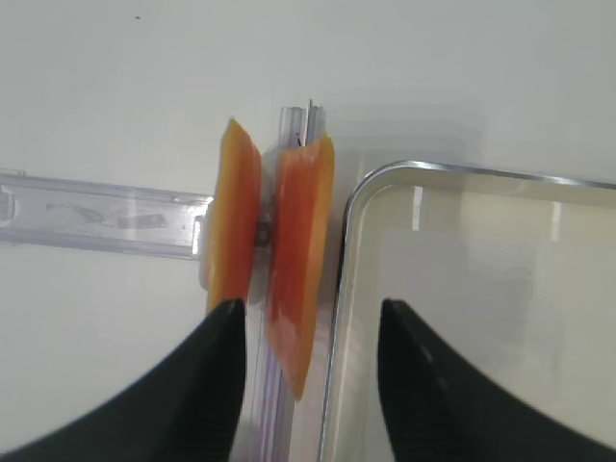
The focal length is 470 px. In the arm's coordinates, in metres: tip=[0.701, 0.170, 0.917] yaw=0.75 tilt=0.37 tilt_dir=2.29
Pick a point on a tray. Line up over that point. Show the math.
Tray: pixel (501, 257)
Where the gripper would land: (309, 292)
Gap right in the picture ~ 0.104 m
Gap up in the picture ~ 0.003 m
Picture right, in the arm's axes = (cos(yaw), sin(yaw)) = (cos(0.75), sin(0.75)) = (0.732, 0.682)
Picture up, in the arm's axes = (-sin(yaw), cos(yaw)) = (-0.682, 0.732)
Move = gap right * picture right + gap up * picture up = 0.104 * (0.732, 0.682) + 0.003 * (-0.682, 0.732) = (0.074, 0.073) m
New position = tip + move = (0.701, 0.170) + (0.074, 0.073) = (0.775, 0.243) m
Distance to move = sqrt(0.074**2 + 0.073**2) = 0.104 m
Lined up before the move (within 0.02 m)? 0.104 >= 0.02, so no
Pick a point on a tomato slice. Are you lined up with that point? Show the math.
Tomato slice: pixel (304, 178)
Where the gripper would land: (309, 292)
Gap right in the picture ~ -0.001 m
Gap up in the picture ~ 0.040 m
Picture right, in the arm's axes = (cos(yaw), sin(yaw)) = (cos(0.75), sin(0.75)) = (0.732, 0.682)
Picture up, in the arm's axes = (-sin(yaw), cos(yaw)) = (-0.682, 0.732)
Move = gap right * picture right + gap up * picture up = -0.001 * (0.732, 0.682) + 0.040 * (-0.682, 0.732) = (-0.028, 0.029) m
New position = tip + move = (0.701, 0.170) + (-0.028, 0.029) = (0.673, 0.199) m
Distance to move = sqrt((-0.028)**2 + 0.029**2) = 0.040 m
Lined up (within 0.02 m)? 0.040 >= 0.02, so no
